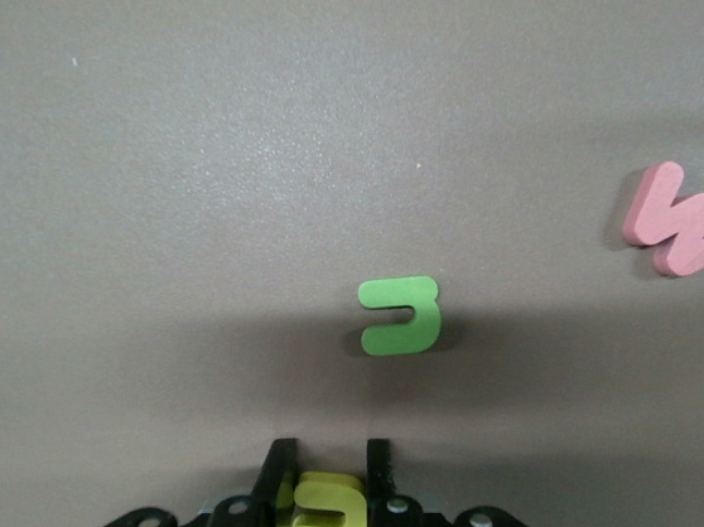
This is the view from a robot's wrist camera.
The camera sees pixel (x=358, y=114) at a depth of 15.1 cm.
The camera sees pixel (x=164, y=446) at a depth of 15.5 cm.
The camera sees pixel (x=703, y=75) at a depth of 15.0 cm.
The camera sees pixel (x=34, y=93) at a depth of 15.2 cm.
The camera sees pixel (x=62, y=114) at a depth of 15.2 cm.
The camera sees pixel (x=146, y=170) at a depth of 15.2 cm.
